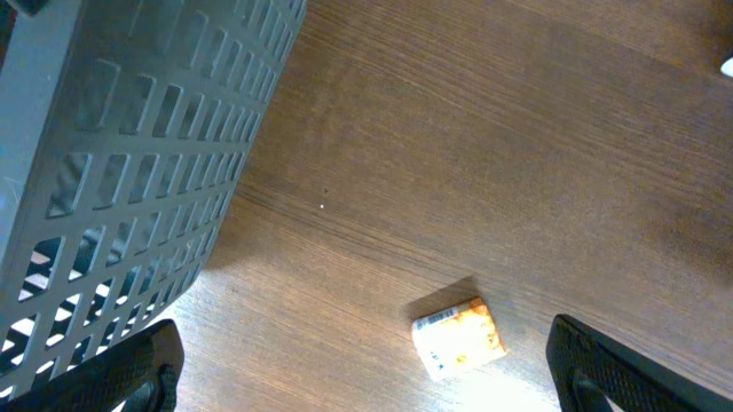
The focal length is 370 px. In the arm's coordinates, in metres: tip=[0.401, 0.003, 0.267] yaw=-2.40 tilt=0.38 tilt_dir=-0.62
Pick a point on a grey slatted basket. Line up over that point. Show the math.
Grey slatted basket: at (139, 78)
Where the gripper would land: (390, 218)
Error right in the picture: about -0.098 m
Error up in the picture: about 0.081 m
Picture right, in the arm's axes = (cos(yaw), sin(yaw)) = (cos(-2.40), sin(-2.40)) = (-0.737, -0.675)
Picture up, in the arm's axes = (-sin(yaw), cos(yaw)) = (0.675, -0.737)
Move = error right * picture right + error up * picture up = -0.098 * (-0.737, -0.675) + 0.081 * (0.675, -0.737) = (0.127, 0.006) m
Goal = tip + move = (0.401, 0.003) + (0.127, 0.006) = (0.528, 0.009) m
Length of the move = sqrt(0.127^2 + 0.006^2) = 0.127 m
Already lined up (within 0.02 m)? 0.127 >= 0.02, so no
